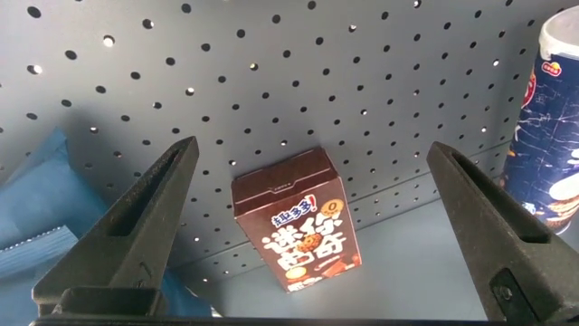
Would the brown box make it through a 2 in-wide passage? (Y/N)
N
